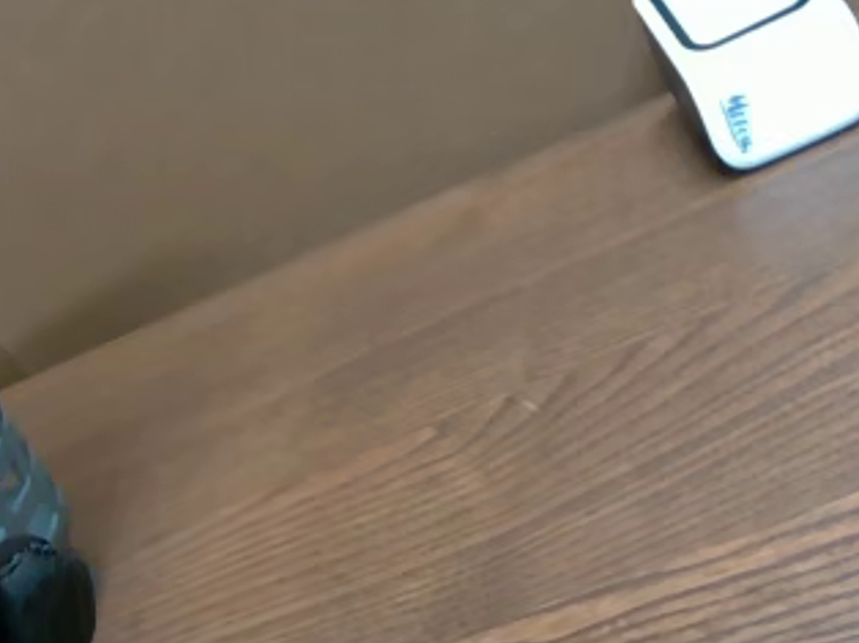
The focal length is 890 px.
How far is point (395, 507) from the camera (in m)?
0.377
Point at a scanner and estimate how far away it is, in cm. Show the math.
Location: (756, 47)
Edges: (670, 86), (846, 4)
Apparent span = sqrt((846 - 670)^2 + (86 - 4)^2) = 194 px
Real span: about 9.5 cm
Depth = focal length * real span / apparent span = 890 * 9.5 / 194 = 43.6 cm
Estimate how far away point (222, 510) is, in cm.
43.1
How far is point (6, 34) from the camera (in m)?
0.595
